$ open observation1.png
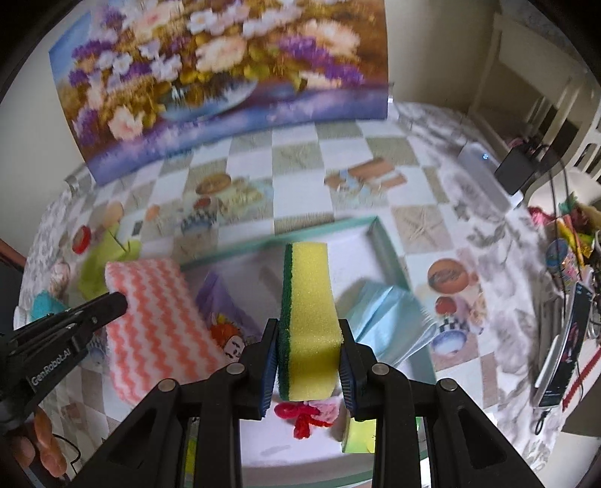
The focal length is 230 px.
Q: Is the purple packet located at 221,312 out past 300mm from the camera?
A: No
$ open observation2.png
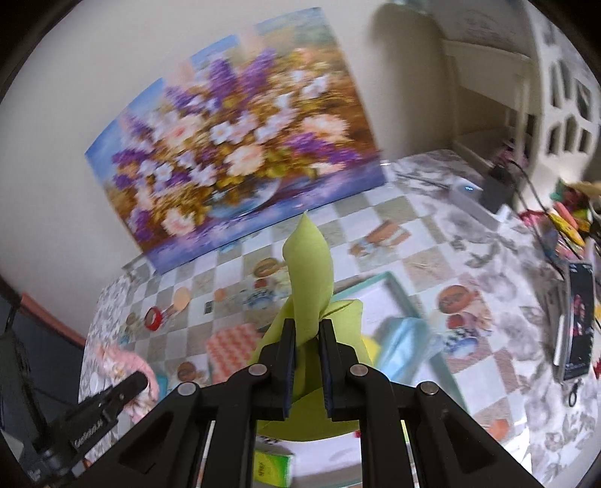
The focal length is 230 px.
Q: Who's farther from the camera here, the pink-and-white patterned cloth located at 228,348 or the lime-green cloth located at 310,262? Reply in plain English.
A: It's the pink-and-white patterned cloth.
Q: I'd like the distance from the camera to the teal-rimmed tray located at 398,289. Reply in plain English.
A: Roughly 285mm.
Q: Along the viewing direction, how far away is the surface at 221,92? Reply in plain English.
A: About 306mm.
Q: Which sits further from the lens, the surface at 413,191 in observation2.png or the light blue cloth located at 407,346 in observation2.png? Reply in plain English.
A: It's the surface at 413,191 in observation2.png.
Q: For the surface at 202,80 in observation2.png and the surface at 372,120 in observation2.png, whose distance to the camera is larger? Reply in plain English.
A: Probably the surface at 372,120 in observation2.png.
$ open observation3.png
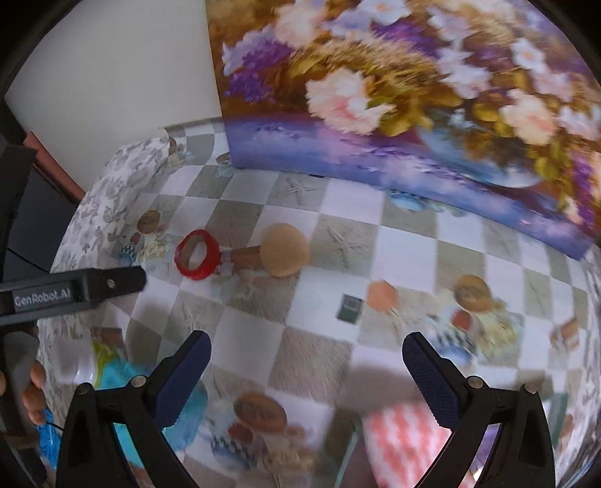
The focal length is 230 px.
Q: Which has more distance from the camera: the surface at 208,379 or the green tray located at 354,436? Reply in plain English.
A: The surface at 208,379 is further.
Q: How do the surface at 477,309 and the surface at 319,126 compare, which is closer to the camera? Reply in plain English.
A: The surface at 477,309 is the nearer one.
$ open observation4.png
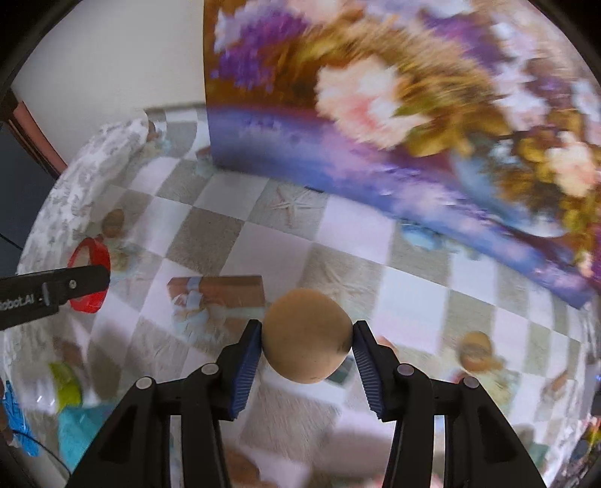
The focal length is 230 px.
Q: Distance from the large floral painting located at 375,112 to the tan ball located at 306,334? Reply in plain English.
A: Best guess: 160mm.
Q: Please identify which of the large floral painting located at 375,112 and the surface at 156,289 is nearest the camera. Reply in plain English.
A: The large floral painting located at 375,112 is closer to the camera.
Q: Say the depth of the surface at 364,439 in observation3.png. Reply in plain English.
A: Its depth is about 128mm.
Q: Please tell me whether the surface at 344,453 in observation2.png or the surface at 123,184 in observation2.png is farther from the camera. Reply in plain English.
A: Probably the surface at 123,184 in observation2.png.
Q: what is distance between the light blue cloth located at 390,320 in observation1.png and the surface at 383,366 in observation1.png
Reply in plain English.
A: The distance is about 103mm.
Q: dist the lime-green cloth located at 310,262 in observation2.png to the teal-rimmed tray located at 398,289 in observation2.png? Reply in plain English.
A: About 195mm, straight-line.
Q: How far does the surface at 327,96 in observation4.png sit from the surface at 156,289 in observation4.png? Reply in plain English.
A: Around 226mm, point to point.
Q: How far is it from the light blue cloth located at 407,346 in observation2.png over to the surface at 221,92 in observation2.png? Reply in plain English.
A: Somewhere around 483mm.
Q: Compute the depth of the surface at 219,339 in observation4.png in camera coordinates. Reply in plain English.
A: About 174mm.
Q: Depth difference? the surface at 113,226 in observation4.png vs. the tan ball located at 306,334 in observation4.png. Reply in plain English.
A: Just about 106mm.
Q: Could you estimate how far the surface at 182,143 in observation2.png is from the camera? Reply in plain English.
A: Approximately 354mm.
